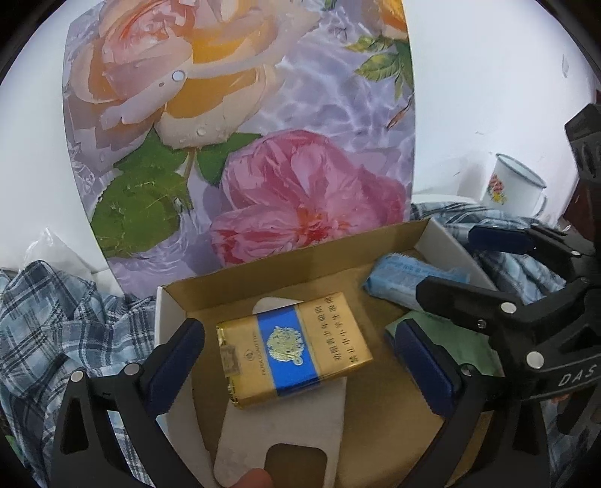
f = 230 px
depth from camera for pixel (317, 331)
Report lengths in centimetres.
13.0 cm
What depth does the camera see pixel (345, 102) at? Report lengths in centimetres.
14.2 cm
What distance is there between pixel (234, 99) and pixel (291, 380)? Report lengths in centimetres.
17.6 cm
How far off is pixel (234, 99) from whoever took this picture? Report lengths in centimetres.
12.4 cm
Pixel (182, 269) is how far from the camera? Report lengths in centimetres.
17.7 cm
Can you tell how much farther the camera is from pixel (462, 176) than from pixel (291, 380)? Report lengths in centimetres.
21.5 cm
What's the distance from my viewpoint to pixel (222, 396)? Report lengths in centimetres.
12.5 cm
Pixel (182, 269) and pixel (345, 102): distance? Report lengths in centimetres.
18.6 cm
